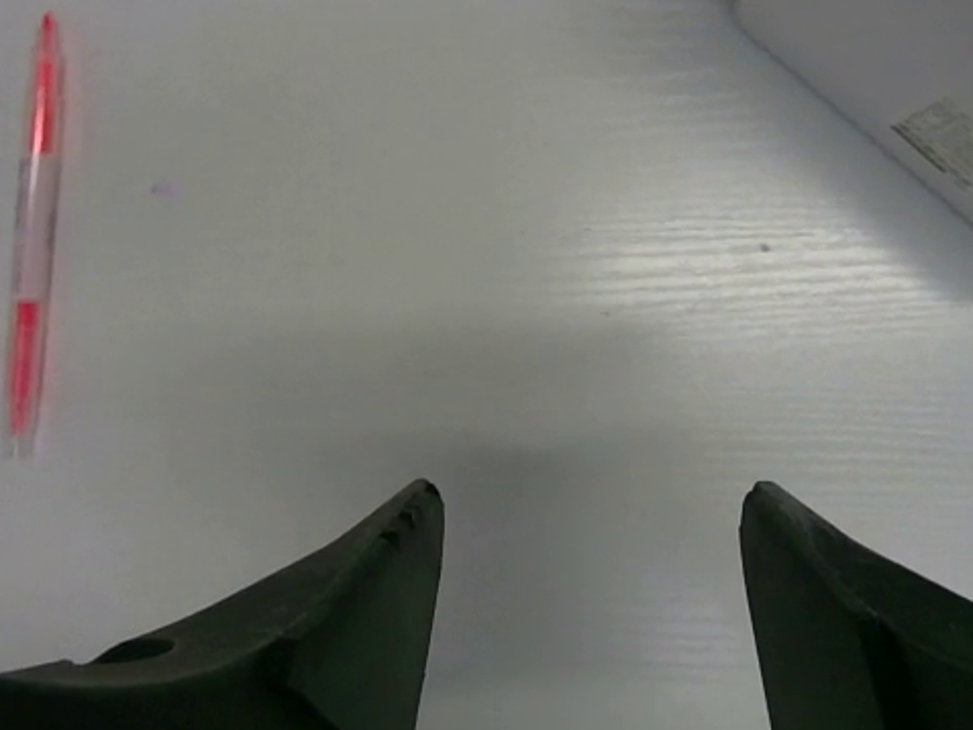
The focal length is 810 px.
> teleop check: sideways distance from claw to the pen at (35, 235)? Give it in centimetres.
left: 18.6 cm
